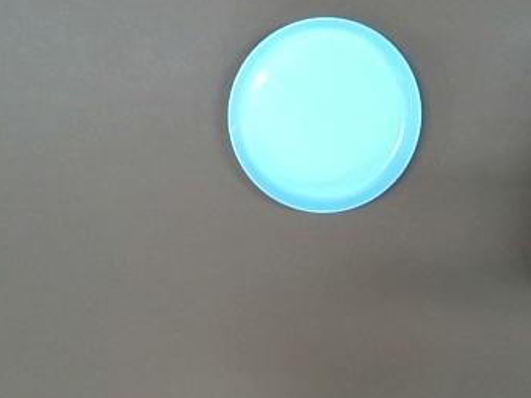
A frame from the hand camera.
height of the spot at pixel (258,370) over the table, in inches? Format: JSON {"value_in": 0.0}
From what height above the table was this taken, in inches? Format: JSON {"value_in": 24.1}
